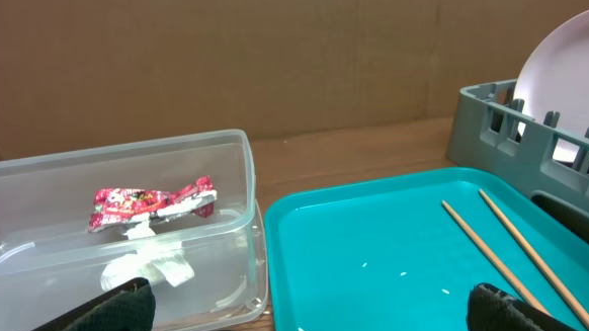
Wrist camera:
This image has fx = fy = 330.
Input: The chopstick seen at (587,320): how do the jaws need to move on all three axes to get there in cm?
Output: 21.5 right, then 13.9 down, then 11.0 forward
